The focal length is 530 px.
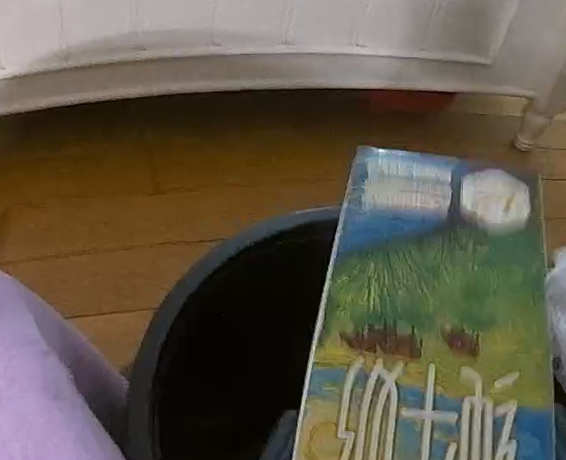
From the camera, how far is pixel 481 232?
11.9 cm

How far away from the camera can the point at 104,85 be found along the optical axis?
91.4 centimetres

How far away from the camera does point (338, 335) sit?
109 millimetres

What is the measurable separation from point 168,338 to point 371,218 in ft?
0.584

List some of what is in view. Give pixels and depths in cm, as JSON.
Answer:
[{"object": "carton", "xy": [424, 429], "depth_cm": 9.4}]

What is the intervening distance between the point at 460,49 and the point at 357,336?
1.020m

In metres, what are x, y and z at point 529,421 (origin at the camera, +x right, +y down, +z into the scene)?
(0.047, 0.037, 0.091)

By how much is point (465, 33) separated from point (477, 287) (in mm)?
990

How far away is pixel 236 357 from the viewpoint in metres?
0.362

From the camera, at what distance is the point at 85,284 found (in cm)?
84.4

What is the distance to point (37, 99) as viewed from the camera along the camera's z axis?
0.898 meters

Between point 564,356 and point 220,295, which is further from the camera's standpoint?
point 220,295

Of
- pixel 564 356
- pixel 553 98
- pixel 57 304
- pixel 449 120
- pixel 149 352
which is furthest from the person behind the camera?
pixel 449 120

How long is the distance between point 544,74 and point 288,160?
595mm

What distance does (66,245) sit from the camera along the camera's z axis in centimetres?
89.7

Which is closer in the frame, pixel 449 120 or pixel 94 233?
pixel 94 233

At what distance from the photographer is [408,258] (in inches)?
4.64

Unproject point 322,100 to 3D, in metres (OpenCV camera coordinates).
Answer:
(0.085, -0.305, 1.237)
